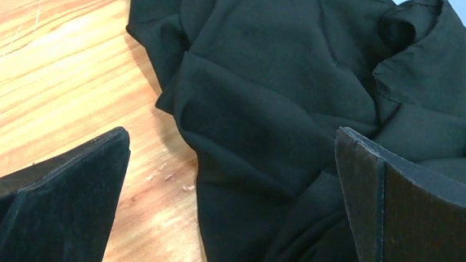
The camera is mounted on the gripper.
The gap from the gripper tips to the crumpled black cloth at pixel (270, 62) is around 6.8 cm.
